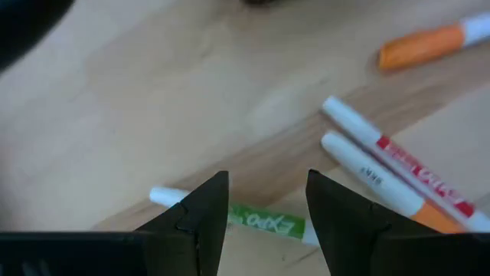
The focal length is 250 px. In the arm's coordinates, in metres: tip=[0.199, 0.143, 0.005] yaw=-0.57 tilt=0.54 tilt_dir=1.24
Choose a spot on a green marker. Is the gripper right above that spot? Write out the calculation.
Green marker: at (263, 221)
Going straight down, the gripper lands at: (271, 183)
Offset right in the picture: about -0.003 m
Offset up in the picture: about -0.017 m
Picture right, in the arm's axes = (cos(yaw), sin(yaw)) = (cos(-0.57), sin(-0.57)) = (0.842, -0.540)
Picture up, in the arm's axes = (-sin(yaw), cos(yaw)) = (0.540, 0.842)
Move = offset right * picture right + offset up * picture up = -0.003 * (0.842, -0.540) + (-0.017) * (0.540, 0.842) = (-0.012, -0.013) m
Goal = tip + move = (0.199, 0.143) + (-0.012, -0.013) = (0.187, 0.130) m
Distance to move = sqrt((-0.012)^2 + (-0.013)^2) = 0.018 m
Lined up (within 0.02 m)? 0.018 < 0.02, so yes
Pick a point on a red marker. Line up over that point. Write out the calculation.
Red marker: at (417, 165)
Going straight down, the gripper lands at: (271, 183)
Offset right in the picture: about 0.067 m
Offset up in the picture: about 0.007 m
Picture right, in the arm's axes = (cos(yaw), sin(yaw)) = (cos(-0.57), sin(-0.57)) = (0.842, -0.540)
Picture up, in the arm's axes = (-sin(yaw), cos(yaw)) = (0.540, 0.842)
Move = offset right * picture right + offset up * picture up = 0.067 * (0.842, -0.540) + 0.007 * (0.540, 0.842) = (0.060, -0.030) m
Goal = tip + move = (0.199, 0.143) + (0.060, -0.030) = (0.259, 0.113) m
Distance to move = sqrt(0.060^2 + (-0.030)^2) = 0.067 m
Lined up before moving (within 0.02 m)? 0.067 >= 0.02, so no
